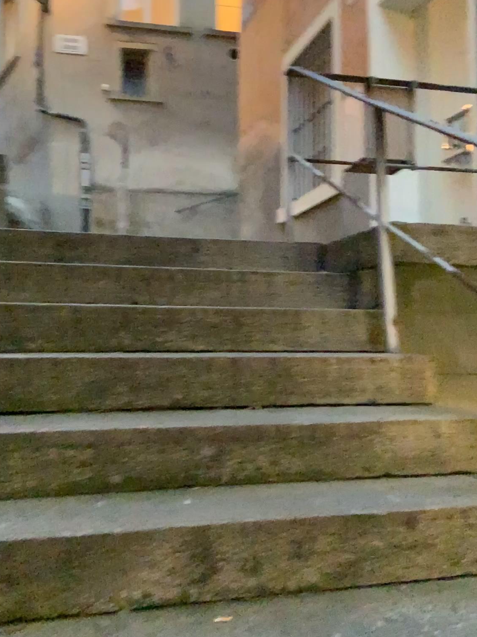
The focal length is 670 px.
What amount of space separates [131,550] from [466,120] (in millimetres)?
3216

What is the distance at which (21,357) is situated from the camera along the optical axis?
76.1 inches

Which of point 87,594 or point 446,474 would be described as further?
point 446,474

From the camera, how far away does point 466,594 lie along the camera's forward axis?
4.89ft

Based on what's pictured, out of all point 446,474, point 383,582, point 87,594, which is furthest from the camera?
point 446,474

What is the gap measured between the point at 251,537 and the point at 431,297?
1533mm

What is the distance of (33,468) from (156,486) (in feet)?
1.01

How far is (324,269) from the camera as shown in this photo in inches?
115

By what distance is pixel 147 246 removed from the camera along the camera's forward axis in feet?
9.73

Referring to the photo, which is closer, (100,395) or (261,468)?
(261,468)

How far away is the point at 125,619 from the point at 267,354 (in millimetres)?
1052

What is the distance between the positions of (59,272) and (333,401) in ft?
3.95

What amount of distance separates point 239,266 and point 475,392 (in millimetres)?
1100

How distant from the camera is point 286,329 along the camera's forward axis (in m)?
2.55

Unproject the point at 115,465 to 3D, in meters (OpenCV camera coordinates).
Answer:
(-0.31, 0.37, 1.67)

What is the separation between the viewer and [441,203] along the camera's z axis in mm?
4461

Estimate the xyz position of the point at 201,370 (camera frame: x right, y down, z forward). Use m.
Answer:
(-0.12, 0.16, 2.10)

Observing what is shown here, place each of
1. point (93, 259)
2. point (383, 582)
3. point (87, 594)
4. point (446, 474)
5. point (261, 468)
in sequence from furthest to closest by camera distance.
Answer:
point (93, 259)
point (446, 474)
point (261, 468)
point (383, 582)
point (87, 594)

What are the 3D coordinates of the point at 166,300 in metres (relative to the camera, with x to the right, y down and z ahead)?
(-0.28, -0.07, 2.62)

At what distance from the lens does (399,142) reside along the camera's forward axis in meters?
4.53

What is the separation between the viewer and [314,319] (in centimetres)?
265

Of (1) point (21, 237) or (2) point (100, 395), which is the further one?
(1) point (21, 237)

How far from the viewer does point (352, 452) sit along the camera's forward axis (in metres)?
1.89
